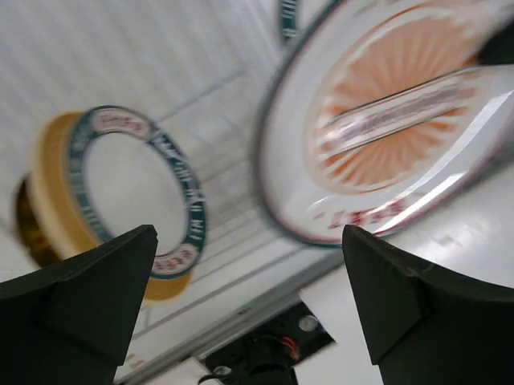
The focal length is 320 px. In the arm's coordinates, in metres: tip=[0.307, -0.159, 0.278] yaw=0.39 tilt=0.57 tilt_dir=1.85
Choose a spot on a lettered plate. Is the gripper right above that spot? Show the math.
Lettered plate: at (381, 115)
Going straight down, the gripper lands at: (240, 144)
Offset right in the image: about 0.076 m
Offset up in the image: about 0.050 m
Image right, in the arm's axes = (cos(yaw), sin(yaw)) = (cos(0.39), sin(0.39)) = (0.925, 0.380)
Image up, in the arm's axes = (-sin(yaw), cos(yaw)) = (-0.380, 0.925)
Move = offset right * image right + offset up * image up = 0.076 * (0.925, 0.380) + 0.050 * (-0.380, 0.925) = (0.051, 0.075) m
Target = tip + move = (0.307, -0.159) + (0.051, 0.075) = (0.358, -0.084) m
Length of the move = sqrt(0.051^2 + 0.075^2) = 0.091 m
Lined up (within 0.02 m)? 0.091 >= 0.02, so no
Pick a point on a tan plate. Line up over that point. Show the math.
Tan plate: at (65, 228)
Going straight down, the gripper lands at: (240, 144)
Offset right in the image: about -0.121 m
Offset up in the image: about -0.025 m
Image right, in the arm's axes = (cos(yaw), sin(yaw)) = (cos(0.39), sin(0.39)) = (0.925, 0.380)
Image up, in the arm's axes = (-sin(yaw), cos(yaw)) = (-0.380, 0.925)
Move = offset right * image right + offset up * image up = -0.121 * (0.925, 0.380) + (-0.025) * (-0.380, 0.925) = (-0.102, -0.069) m
Target = tip + move = (0.307, -0.159) + (-0.102, -0.069) = (0.205, -0.228) m
Length of the move = sqrt((-0.102)^2 + (-0.069)^2) = 0.123 m
Lined up already (within 0.02 m)? 0.123 >= 0.02, so no
